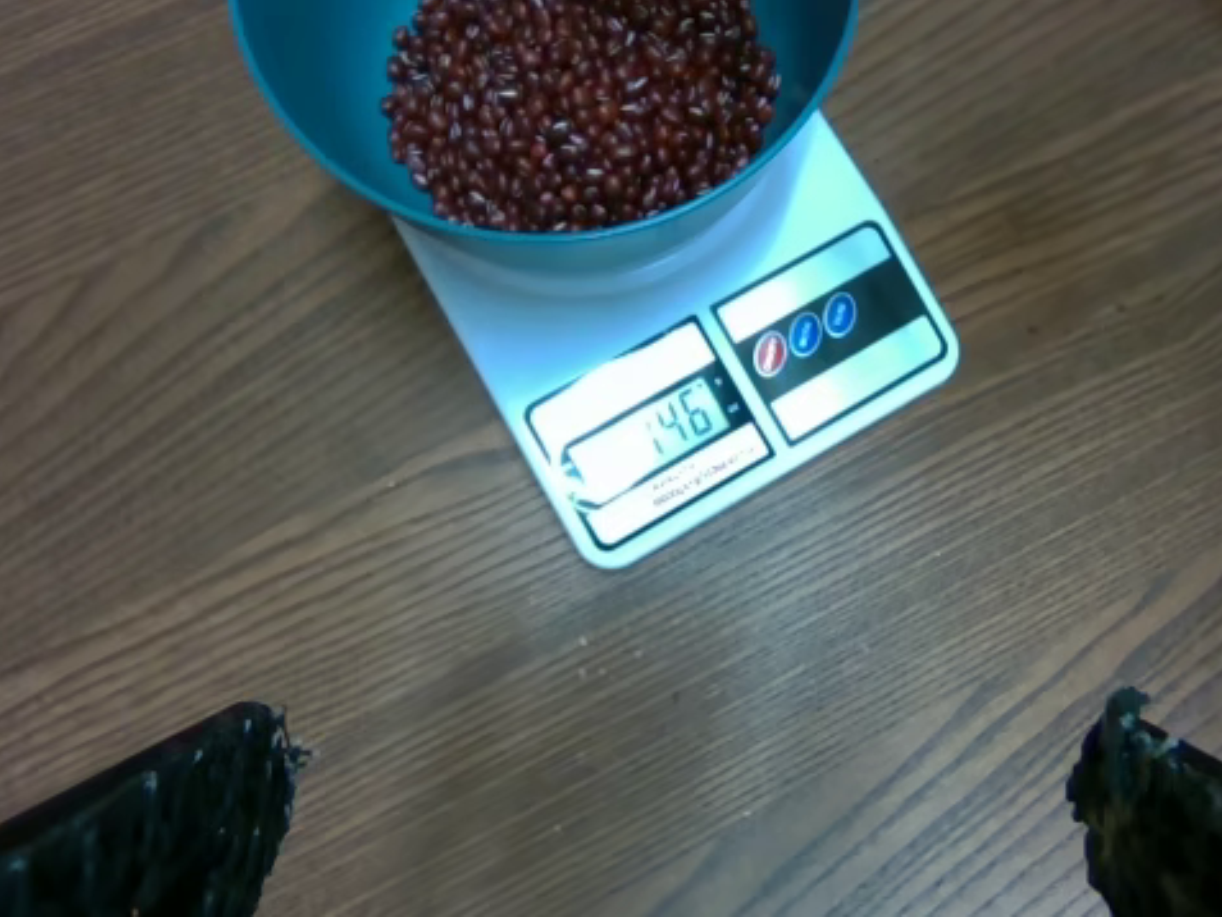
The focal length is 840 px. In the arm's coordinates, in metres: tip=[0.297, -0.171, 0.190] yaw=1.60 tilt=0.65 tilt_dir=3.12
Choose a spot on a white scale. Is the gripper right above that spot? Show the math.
White scale: at (680, 370)
Going straight down, the gripper lands at: (670, 666)
Gap right in the image ≈ 0.001 m
Gap up in the image ≈ 0.100 m
Image right, in the arm's axes = (cos(yaw), sin(yaw)) = (cos(1.60), sin(1.60)) = (-0.029, 1.000)
Image up, in the arm's axes = (-sin(yaw), cos(yaw)) = (-1.000, -0.029)
Move = gap right · image right + gap up · image up = 0.001 · (-0.029, 1.000) + 0.100 · (-1.000, -0.029) = (-0.100, -0.002) m
Goal = tip + move = (0.297, -0.171) + (-0.100, -0.002) = (0.197, -0.173) m
Length of the move = √((-0.100)² + (-0.002)²) = 0.100 m
Lined up (within 0.02 m)? 0.100 ≥ 0.02, so no
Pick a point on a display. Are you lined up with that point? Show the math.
Display: at (662, 431)
Going straight down, the gripper lands at: (670, 666)
Gap right in the image ≈ -0.005 m
Gap up in the image ≈ 0.079 m
Image right, in the arm's axes = (cos(yaw), sin(yaw)) = (cos(1.60), sin(1.60)) = (-0.029, 1.000)
Image up, in the arm's axes = (-sin(yaw), cos(yaw)) = (-1.000, -0.029)
Move = gap right · image right + gap up · image up = -0.005 · (-0.029, 1.000) + 0.079 · (-1.000, -0.029) = (-0.079, -0.007) m
Goal = tip + move = (0.297, -0.171) + (-0.079, -0.007) = (0.218, -0.178) m
Length of the move = √((-0.079)² + (-0.007)²) = 0.079 m
Lined up (within 0.02 m)? 0.079 ≥ 0.02, so no
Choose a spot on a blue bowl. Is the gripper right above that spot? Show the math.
Blue bowl: at (316, 37)
Going straight down, the gripper lands at: (670, 666)
Gap right in the image ≈ -0.110 m
Gap up in the image ≈ 0.184 m
Image right, in the arm's axes = (cos(yaw), sin(yaw)) = (cos(1.60), sin(1.60)) = (-0.029, 1.000)
Image up, in the arm's axes = (-sin(yaw), cos(yaw)) = (-1.000, -0.029)
Move = gap right · image right + gap up · image up = -0.110 · (-0.029, 1.000) + 0.184 · (-1.000, -0.029) = (-0.181, -0.115) m
Goal = tip + move = (0.297, -0.171) + (-0.181, -0.115) = (0.116, -0.286) m
Length of the move = √((-0.181)² + (-0.115)²) = 0.214 m
Lined up (within 0.02 m)? 0.214 ≥ 0.02, so no
